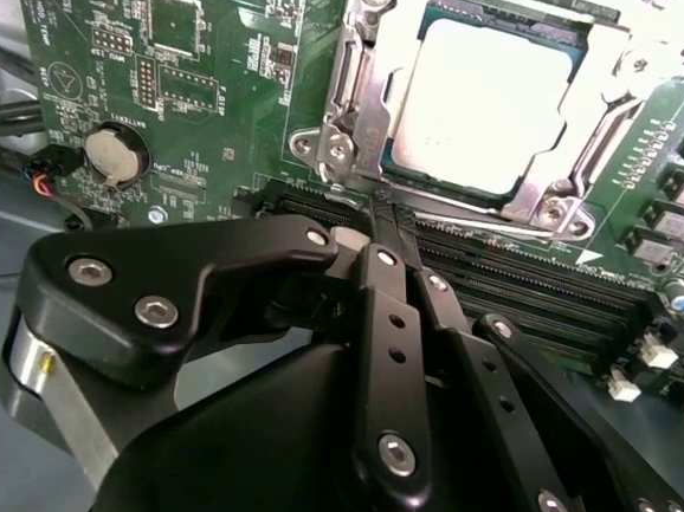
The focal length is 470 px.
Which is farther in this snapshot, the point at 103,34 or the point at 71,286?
the point at 103,34

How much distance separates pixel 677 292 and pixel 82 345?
17.1 centimetres

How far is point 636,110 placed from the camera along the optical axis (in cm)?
12.4

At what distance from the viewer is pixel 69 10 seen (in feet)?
0.475

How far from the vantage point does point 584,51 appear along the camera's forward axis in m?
0.117

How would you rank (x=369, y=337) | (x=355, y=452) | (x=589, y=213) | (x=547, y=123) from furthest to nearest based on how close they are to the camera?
(x=589, y=213) → (x=547, y=123) → (x=369, y=337) → (x=355, y=452)

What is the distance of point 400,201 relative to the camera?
157 millimetres

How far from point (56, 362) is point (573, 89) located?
131 mm

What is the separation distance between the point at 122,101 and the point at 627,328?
0.630 feet

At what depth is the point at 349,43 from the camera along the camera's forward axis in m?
0.128

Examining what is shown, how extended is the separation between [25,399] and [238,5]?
11.3 cm

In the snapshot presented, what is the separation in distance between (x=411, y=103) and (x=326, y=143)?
30 millimetres

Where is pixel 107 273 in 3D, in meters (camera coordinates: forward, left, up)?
(0.074, 0.037, -0.003)

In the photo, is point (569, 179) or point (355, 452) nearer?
point (355, 452)

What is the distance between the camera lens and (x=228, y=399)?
0.226ft

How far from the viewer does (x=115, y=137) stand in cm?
16.0

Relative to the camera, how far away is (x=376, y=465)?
60mm

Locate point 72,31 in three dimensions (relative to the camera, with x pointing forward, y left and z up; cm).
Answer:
(14.8, 8.5, 7.1)

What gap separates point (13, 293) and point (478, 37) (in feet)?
0.564

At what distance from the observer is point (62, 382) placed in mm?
68

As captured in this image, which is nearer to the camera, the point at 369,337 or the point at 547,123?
the point at 369,337

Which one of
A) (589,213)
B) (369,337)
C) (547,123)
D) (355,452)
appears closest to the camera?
(355,452)

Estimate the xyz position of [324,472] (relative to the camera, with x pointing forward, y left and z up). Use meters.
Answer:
(0.065, 0.002, -0.030)
